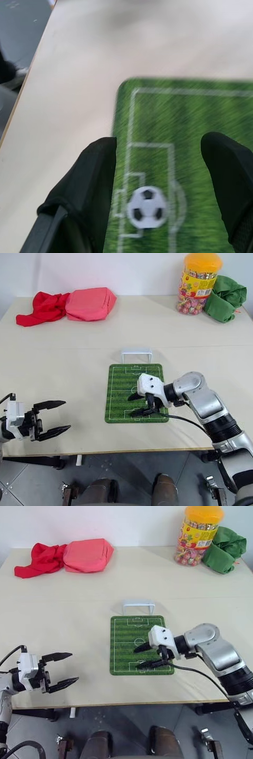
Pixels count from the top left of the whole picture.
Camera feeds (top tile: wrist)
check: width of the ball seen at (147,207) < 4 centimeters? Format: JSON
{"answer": true}
